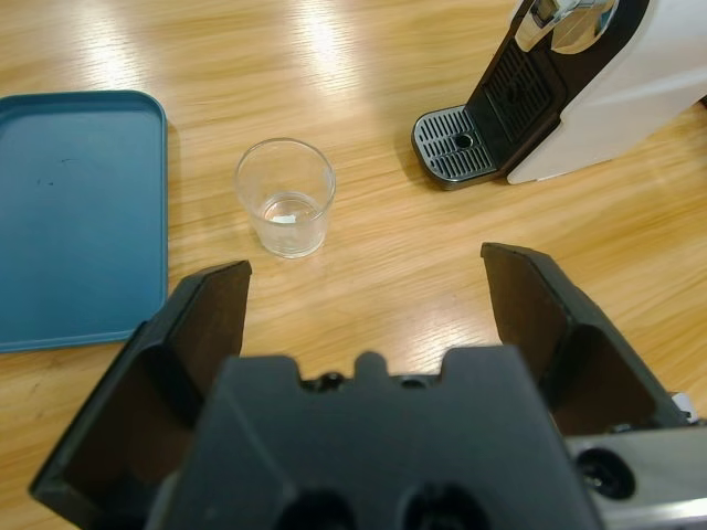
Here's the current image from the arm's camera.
Input: Estimate how far from the lens the point at column 314, row 161 is. Use m. Return JSON.
Output: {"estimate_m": 0.261}
Input: What's the camera depth reading for the blue tray @ column 66, row 211 (m)? Return JSON.
Output: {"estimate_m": 0.282}
Input: Would you say the point at column 463, row 242 lies more than 0.2m from where the camera is? Return JSON.
Output: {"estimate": true}
Input: Compute the norm of the vector from the point at column 583, row 151 to the machine @ column 597, row 77. Use m. Return JSON.
Output: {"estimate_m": 0.132}
